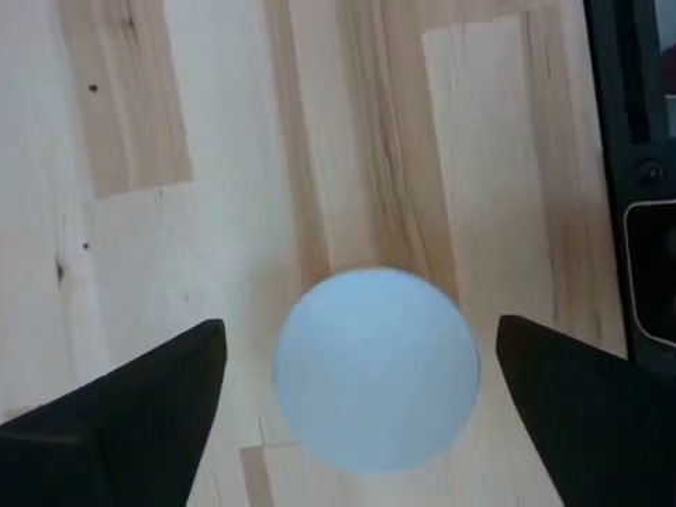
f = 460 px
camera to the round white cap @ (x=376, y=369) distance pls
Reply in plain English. From the lens, the round white cap @ (x=376, y=369) is about 94 mm away.
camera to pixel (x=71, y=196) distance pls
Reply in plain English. From the lens, pixel (x=71, y=196) is about 163 mm away.
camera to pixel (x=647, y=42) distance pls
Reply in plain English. From the lens, pixel (x=647, y=42) is about 152 mm away.
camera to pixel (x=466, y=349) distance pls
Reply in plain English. From the lens, pixel (x=466, y=349) is about 94 mm away.
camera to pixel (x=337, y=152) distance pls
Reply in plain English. From the lens, pixel (x=337, y=152) is about 159 mm away.
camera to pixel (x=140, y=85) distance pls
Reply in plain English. From the lens, pixel (x=140, y=85) is about 160 mm away.
